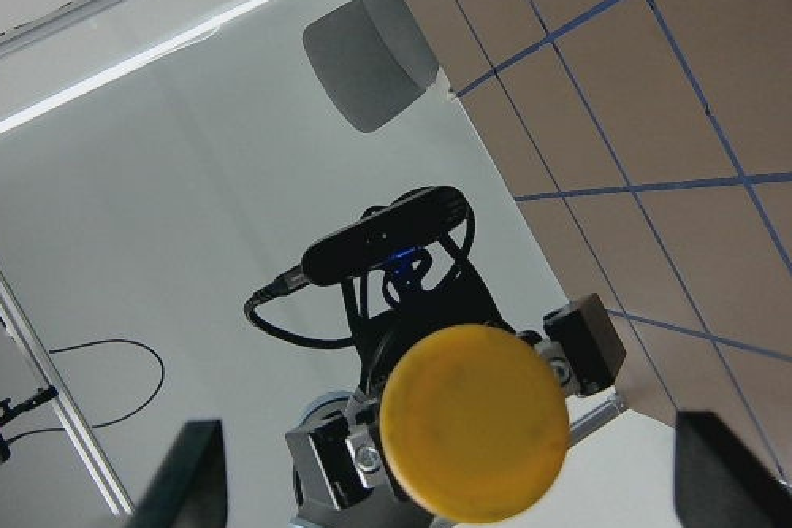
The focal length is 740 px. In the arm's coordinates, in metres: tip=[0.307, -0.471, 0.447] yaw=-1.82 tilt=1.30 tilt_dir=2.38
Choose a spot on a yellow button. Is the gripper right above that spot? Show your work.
Yellow button: at (474, 411)
Spot straight below the gripper: right of the picture
Offset right in the picture ≈ -0.001 m
Offset up in the picture ≈ -0.009 m
Picture right, in the arm's axes = (cos(yaw), sin(yaw)) = (cos(-1.82), sin(-1.82)) = (-0.247, -0.969)
Picture up, in the arm's axes = (-sin(yaw), cos(yaw)) = (0.969, -0.247)
Move = offset right × picture right + offset up × picture up = -0.001 × (-0.247, -0.969) + (-0.009) × (0.969, -0.247) = (-0.008, 0.003) m
Goal = tip + move = (0.307, -0.471) + (-0.008, 0.003) = (0.299, -0.468) m
Distance to move = √((-0.008)² + 0.003²) = 0.009 m
Lined up (within 0.02 m)? 0.009 < 0.02, so yes
